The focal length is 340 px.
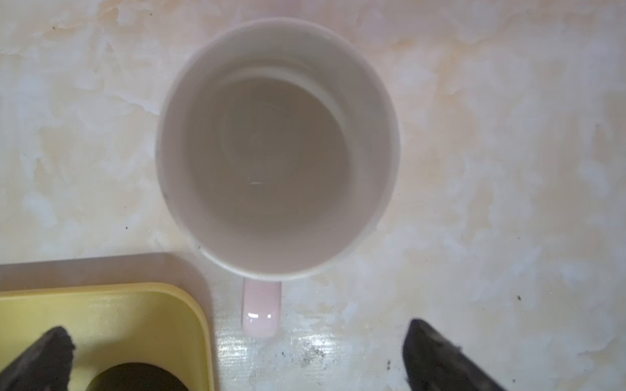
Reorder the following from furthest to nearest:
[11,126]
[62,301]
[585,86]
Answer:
[585,86] > [62,301] > [11,126]

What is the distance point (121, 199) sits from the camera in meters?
0.20

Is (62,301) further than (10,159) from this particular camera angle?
Yes

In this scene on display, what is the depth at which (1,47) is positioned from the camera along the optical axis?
163mm

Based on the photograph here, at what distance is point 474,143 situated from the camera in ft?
0.77

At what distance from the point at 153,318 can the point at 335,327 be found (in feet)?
0.39

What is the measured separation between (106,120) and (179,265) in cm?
9.8

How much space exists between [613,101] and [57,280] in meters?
0.36

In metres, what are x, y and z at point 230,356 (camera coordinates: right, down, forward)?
(-0.057, 0.098, 0.232)

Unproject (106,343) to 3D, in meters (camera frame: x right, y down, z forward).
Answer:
(-0.135, 0.090, 0.210)

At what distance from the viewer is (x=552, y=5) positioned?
0.749 feet

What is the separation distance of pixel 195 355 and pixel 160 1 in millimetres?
209

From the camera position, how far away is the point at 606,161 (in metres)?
0.26

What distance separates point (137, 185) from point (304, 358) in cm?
15.2

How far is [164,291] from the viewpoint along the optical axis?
7.80 inches

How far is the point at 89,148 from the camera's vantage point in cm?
18.6

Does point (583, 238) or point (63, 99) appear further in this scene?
point (583, 238)

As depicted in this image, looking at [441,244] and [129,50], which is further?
[441,244]

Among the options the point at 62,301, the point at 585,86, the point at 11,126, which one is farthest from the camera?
the point at 585,86

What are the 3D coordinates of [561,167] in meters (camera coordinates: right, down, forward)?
(0.149, -0.019, 0.250)

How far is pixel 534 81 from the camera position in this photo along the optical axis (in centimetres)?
23.5

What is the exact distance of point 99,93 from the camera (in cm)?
18.1

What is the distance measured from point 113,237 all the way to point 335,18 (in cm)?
18.8
